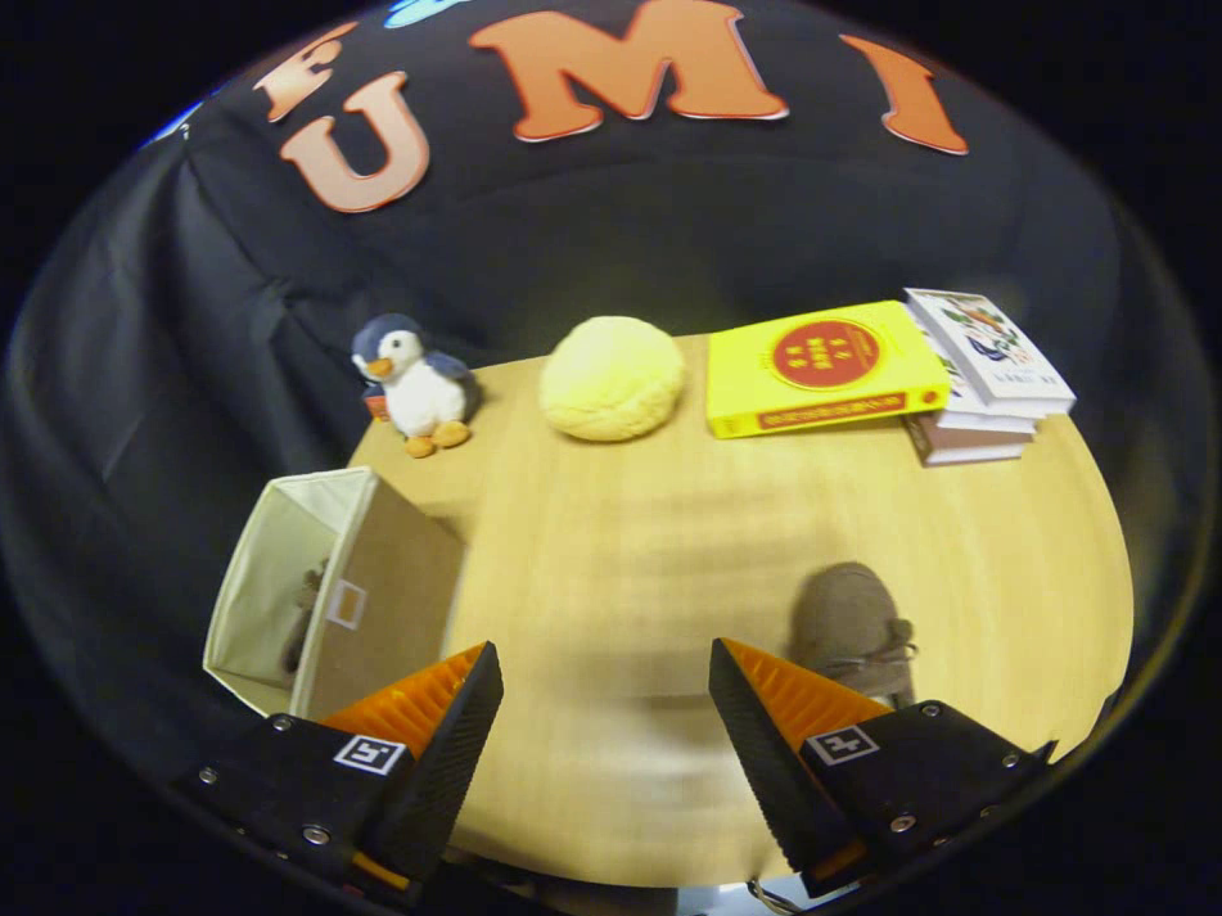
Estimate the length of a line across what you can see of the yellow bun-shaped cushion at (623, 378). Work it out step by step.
True size ≈ 15.1 cm
Opposite edges: (541, 378), (682, 378)
Size in pixels = 682 - 541 = 141 px
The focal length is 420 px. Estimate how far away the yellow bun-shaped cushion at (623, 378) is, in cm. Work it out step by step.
Depth = focal length · true size / size in pixels = 420 · 15.1 / 141 = 45.0 cm
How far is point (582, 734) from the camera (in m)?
0.294
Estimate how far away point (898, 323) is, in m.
0.371
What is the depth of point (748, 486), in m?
0.408
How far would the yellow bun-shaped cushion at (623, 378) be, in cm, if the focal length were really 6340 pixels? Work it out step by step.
Depth = focal length · true size / size in pixels = 6340 · 15.1 / 141 = 679.0 cm
